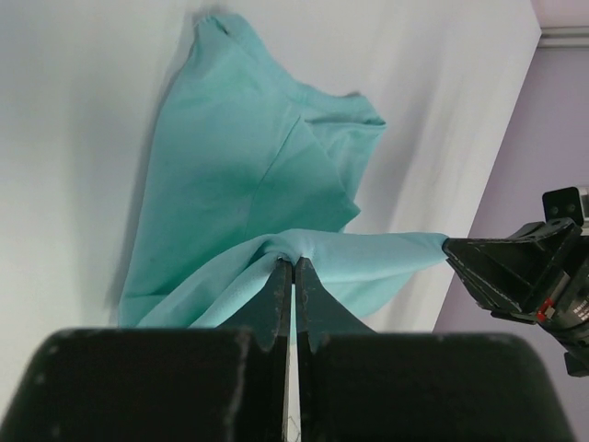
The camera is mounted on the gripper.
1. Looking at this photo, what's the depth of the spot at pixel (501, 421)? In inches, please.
I'd estimate 1.1 in.
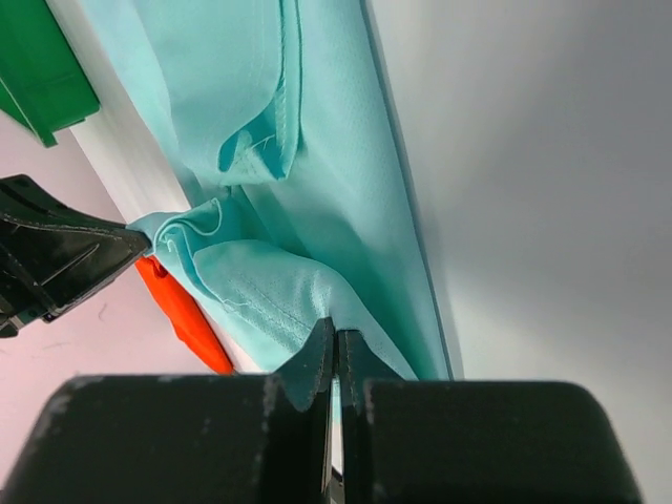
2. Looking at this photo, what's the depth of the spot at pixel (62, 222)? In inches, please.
I'd estimate 11.1 in.
